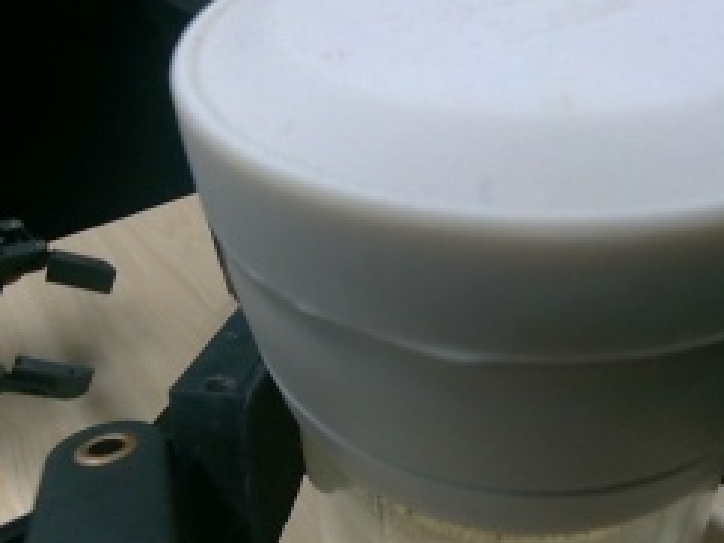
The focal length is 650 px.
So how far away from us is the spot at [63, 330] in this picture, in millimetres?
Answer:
Depth: 499 mm.
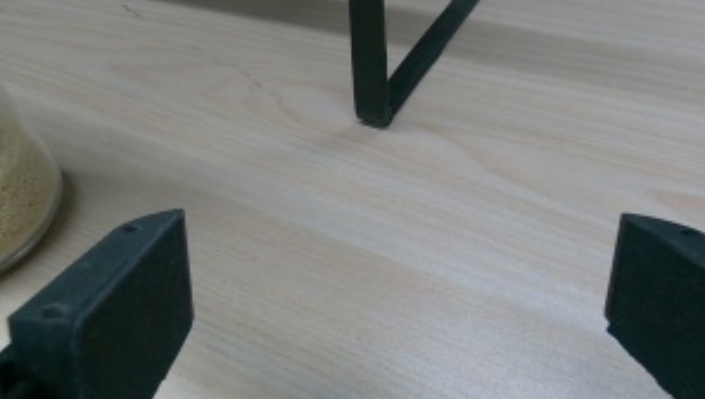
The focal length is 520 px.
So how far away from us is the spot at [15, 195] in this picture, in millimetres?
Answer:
Depth: 117 mm.
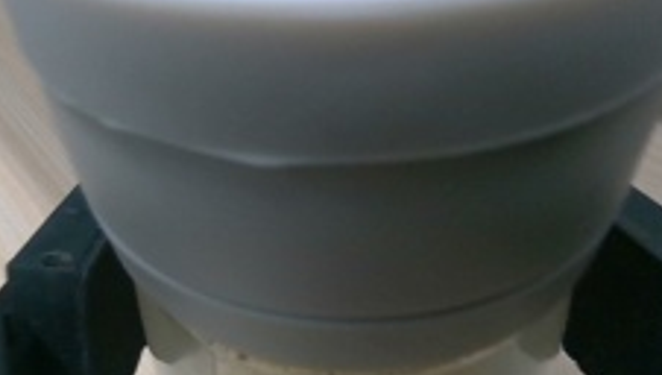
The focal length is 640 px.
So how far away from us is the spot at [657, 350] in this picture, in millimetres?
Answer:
Depth: 76 mm.
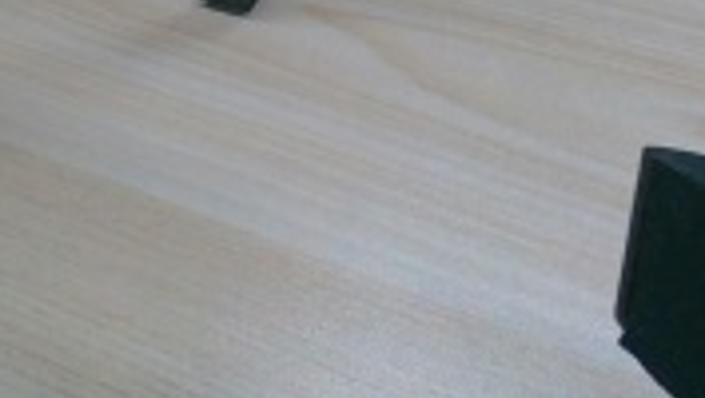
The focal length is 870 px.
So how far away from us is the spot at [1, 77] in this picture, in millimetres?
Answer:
Depth: 137 mm.
